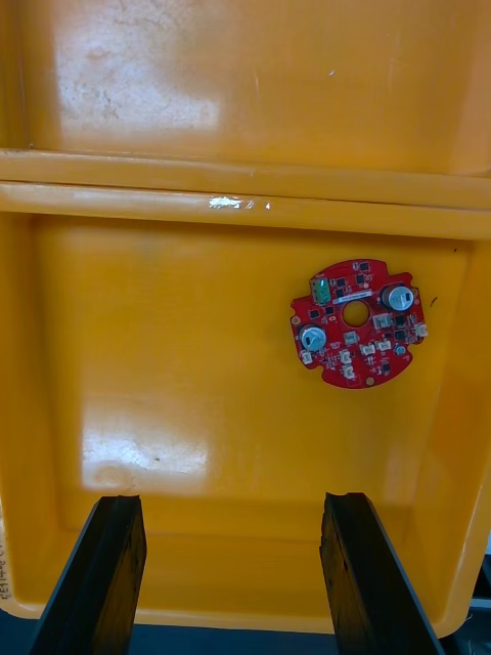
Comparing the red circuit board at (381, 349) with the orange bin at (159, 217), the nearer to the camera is the orange bin.
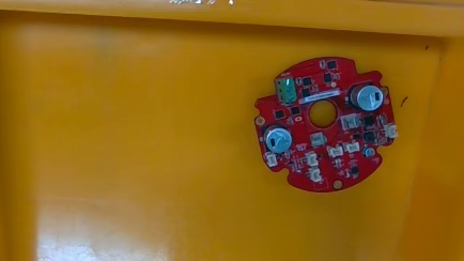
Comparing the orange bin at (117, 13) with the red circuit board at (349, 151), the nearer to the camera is the orange bin.
